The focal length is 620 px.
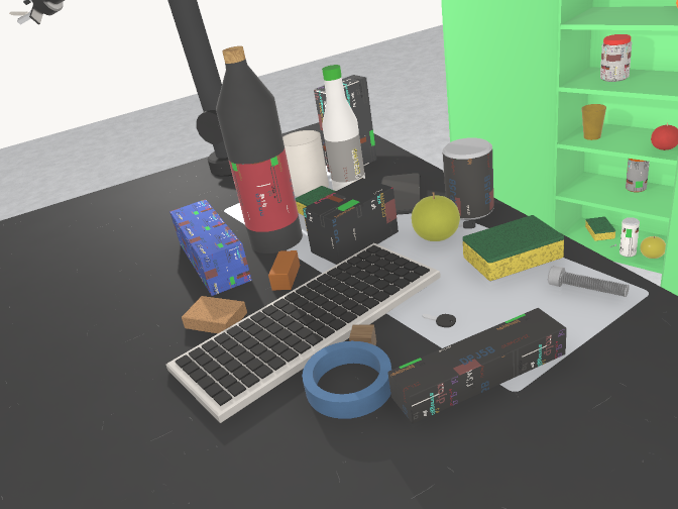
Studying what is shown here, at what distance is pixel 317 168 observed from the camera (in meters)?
1.132

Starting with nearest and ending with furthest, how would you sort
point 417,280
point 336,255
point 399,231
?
point 417,280
point 336,255
point 399,231

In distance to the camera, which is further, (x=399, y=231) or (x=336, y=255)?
(x=399, y=231)

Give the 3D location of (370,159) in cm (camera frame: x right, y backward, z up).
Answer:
(6.3, -123.6, 18.9)

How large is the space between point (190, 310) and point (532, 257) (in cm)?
46.6

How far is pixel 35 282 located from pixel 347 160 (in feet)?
1.858

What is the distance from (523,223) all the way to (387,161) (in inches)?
16.23

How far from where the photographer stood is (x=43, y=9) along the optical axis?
126.1 centimetres

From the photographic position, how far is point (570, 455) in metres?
0.583

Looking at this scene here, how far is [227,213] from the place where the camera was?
114.0 centimetres

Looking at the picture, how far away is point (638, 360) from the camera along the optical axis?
675 millimetres

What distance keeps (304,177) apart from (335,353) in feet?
1.587

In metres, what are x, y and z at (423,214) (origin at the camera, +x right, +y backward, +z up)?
(0.122, -0.909, 0.058)

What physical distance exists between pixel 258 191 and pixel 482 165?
33.7 cm

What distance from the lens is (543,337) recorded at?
0.669 meters

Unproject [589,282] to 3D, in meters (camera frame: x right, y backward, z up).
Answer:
(0.306, -0.775, -0.034)

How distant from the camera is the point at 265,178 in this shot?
3.027ft

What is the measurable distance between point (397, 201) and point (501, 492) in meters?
0.585

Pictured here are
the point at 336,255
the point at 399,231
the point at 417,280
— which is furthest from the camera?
the point at 399,231

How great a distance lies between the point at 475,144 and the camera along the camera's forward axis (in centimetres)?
95.5

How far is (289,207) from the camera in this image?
96.6cm
